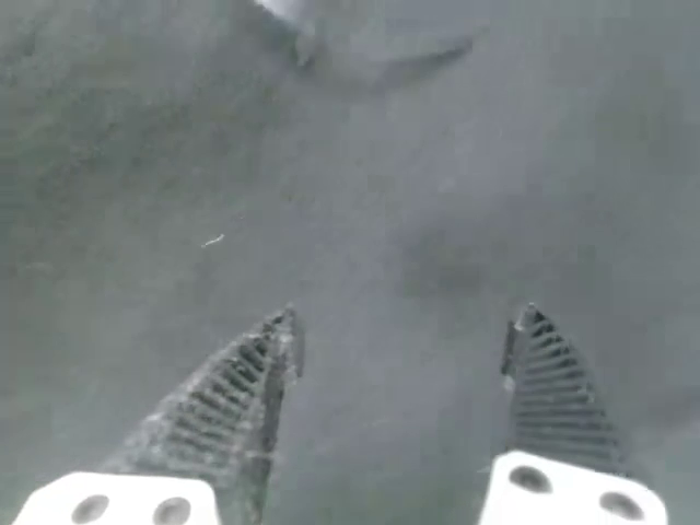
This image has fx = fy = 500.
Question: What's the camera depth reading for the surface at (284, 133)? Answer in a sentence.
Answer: The surface at (284, 133) appears at a camera distance of 16.8 centimetres.

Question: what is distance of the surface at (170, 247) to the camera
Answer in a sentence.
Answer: From where the picture was taken, the surface at (170, 247) is about 17.4 centimetres away.

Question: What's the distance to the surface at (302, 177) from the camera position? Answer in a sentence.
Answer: The surface at (302, 177) sits 17.2 centimetres from the camera.

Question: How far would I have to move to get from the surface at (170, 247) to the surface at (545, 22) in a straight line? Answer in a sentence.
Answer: The 3D distance between the surface at (170, 247) and the surface at (545, 22) comes to 14.8 centimetres.

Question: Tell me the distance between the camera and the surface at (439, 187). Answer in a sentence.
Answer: The camera sees the surface at (439, 187) at a depth of 17.8 centimetres.

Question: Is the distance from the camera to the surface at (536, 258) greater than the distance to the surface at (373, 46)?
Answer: Yes

